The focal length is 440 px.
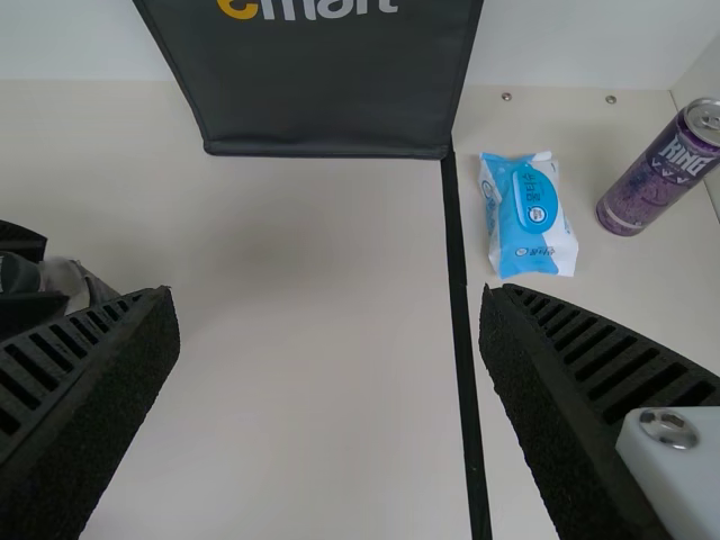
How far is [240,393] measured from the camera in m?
0.42

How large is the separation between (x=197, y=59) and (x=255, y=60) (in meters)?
0.06

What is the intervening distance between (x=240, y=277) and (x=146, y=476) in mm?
203

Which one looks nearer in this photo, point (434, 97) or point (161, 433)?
point (161, 433)

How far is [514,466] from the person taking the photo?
1.299 feet

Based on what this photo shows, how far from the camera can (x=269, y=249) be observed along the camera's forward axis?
484mm

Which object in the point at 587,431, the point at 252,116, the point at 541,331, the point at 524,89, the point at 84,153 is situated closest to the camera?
the point at 587,431

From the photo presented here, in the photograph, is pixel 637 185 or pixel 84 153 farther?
pixel 84 153

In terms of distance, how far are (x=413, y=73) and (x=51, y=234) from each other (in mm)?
429

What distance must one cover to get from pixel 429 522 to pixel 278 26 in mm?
446

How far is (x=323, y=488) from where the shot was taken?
38.7 centimetres

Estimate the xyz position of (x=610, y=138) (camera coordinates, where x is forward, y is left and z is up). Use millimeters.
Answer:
(558, -318, 167)

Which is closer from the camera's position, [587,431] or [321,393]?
[587,431]

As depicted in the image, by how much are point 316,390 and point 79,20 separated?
0.51 meters

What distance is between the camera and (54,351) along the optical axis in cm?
8.2

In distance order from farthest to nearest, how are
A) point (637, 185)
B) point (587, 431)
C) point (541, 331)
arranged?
point (637, 185)
point (541, 331)
point (587, 431)

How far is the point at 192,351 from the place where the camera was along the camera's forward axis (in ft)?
1.43

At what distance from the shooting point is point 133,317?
0.10 m

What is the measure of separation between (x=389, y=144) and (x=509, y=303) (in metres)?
0.45

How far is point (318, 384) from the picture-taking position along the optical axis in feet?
1.39

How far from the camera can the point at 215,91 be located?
1.481ft

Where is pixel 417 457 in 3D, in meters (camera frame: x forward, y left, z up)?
(0.399, -0.052, -0.170)

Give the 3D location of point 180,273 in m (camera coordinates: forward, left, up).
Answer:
(0.470, 0.192, -0.005)
